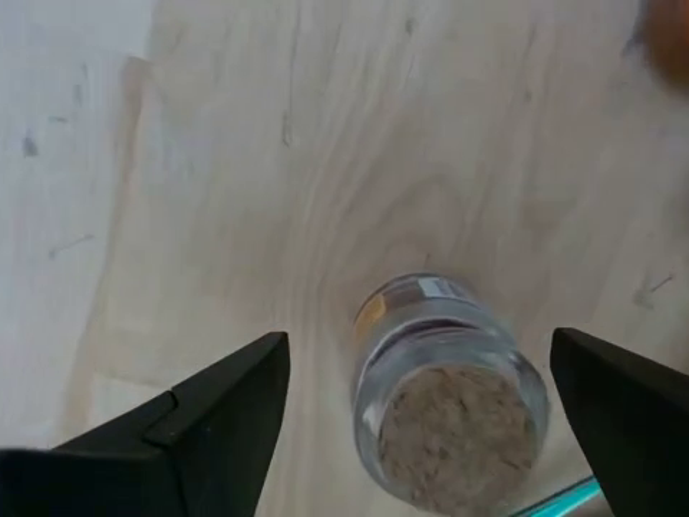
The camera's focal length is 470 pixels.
Q1. For this image, determine the depth of the cork-topped jar @ column 450, row 387. I need it in millimetres. Answer in JSON.
A1. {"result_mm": 81}

Q2. For this image, determine the depth of point column 214, row 73. I need it in millimetres. Answer in JSON.
A2. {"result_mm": 122}

Q3. For this image, determine the depth of point column 438, row 244. I need it in millimetres. Answer in JSON.
A3. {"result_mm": 129}

Q4. For this image, determine the depth of point column 276, row 147. I need it in millimetres. Answer in JSON.
A4. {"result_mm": 125}

